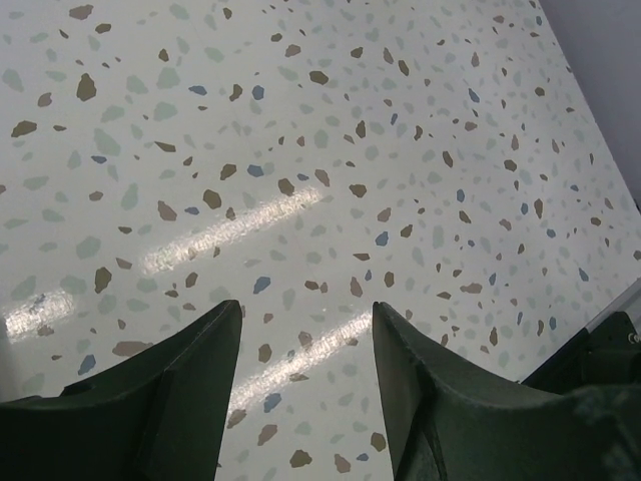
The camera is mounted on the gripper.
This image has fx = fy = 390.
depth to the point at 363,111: 17 inches.
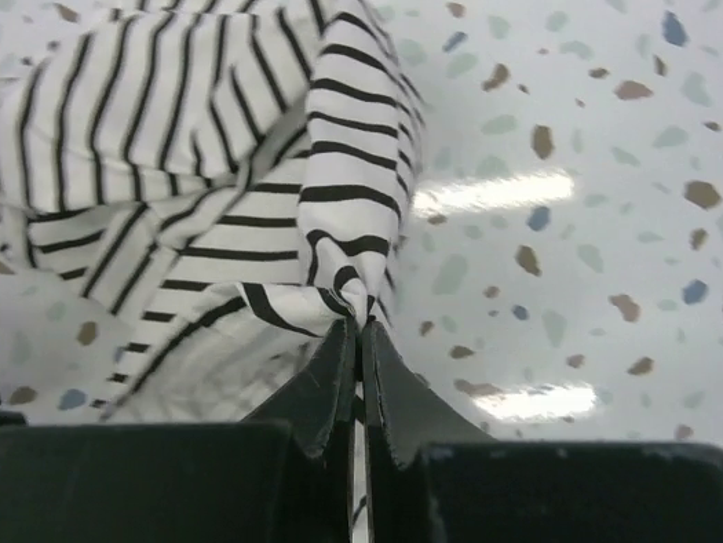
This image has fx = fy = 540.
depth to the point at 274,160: 12 inches.
